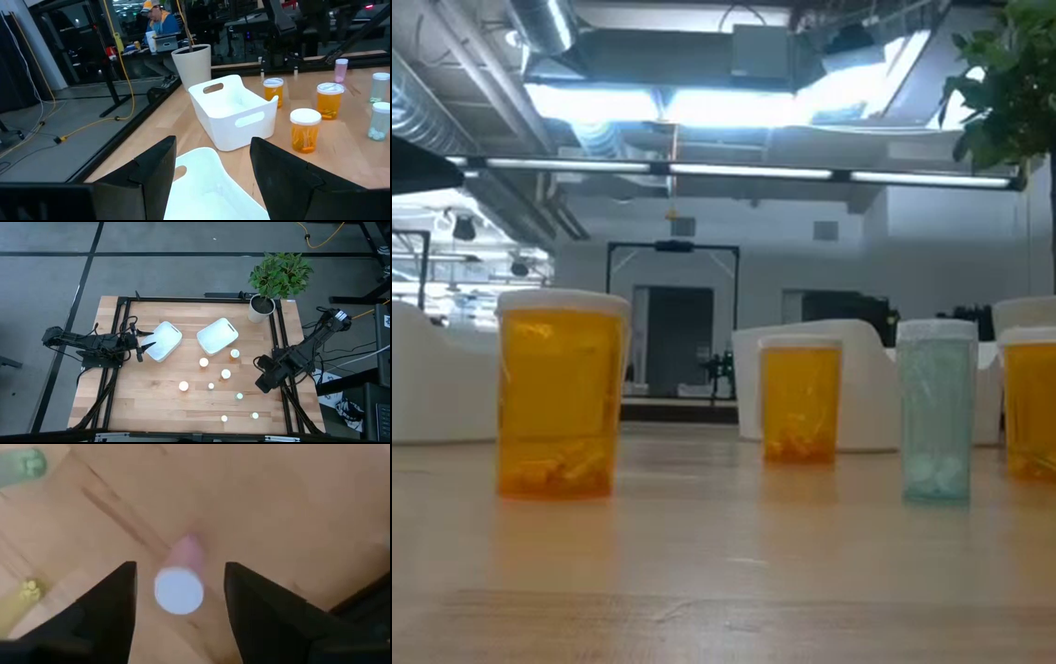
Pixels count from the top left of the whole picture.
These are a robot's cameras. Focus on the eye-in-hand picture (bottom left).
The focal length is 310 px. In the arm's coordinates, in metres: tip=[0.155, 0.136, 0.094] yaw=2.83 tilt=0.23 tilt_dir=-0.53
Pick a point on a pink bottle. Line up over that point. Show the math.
Pink bottle: at (179, 591)
Going straight down, the gripper lands at: (206, 500)
Gap right in the image ≈ -0.008 m
Gap up in the image ≈ -0.035 m
Image right, in the arm's axes = (cos(yaw), sin(yaw)) = (cos(2.83), sin(2.83)) = (-0.952, 0.307)
Image up, in the arm's axes = (-sin(yaw), cos(yaw)) = (-0.307, -0.952)
Move = gap right · image right + gap up · image up = -0.008 · (-0.952, 0.307) + (-0.035) · (-0.307, -0.952) = (0.018, 0.031) m
Target = tip + move = (0.155, 0.136) + (0.018, 0.031) = (0.173, 0.167) m
Distance to move = √(0.018² + 0.031²) = 0.036 m
Already lined up (within 0.02 m)? 0.036 ≥ 0.02, so no
